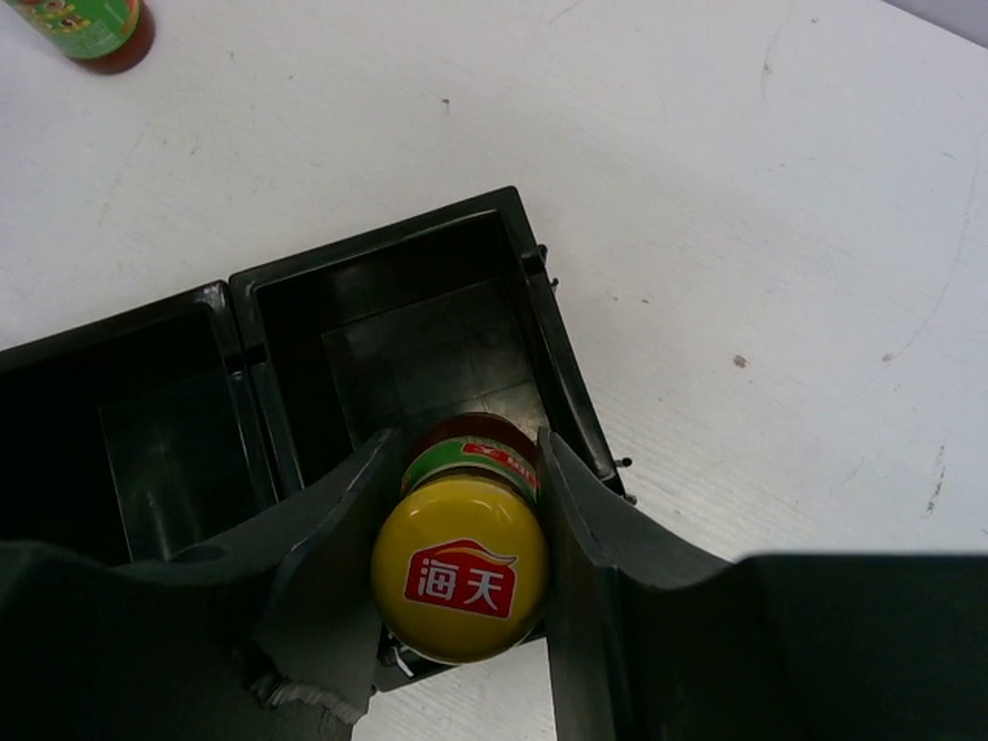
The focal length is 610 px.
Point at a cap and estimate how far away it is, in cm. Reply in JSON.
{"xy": [460, 554], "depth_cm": 10.4}
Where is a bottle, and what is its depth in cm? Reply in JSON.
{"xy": [104, 34], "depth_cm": 31.3}
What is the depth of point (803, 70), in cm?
32.3
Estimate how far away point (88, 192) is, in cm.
32.8
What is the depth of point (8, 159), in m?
0.333
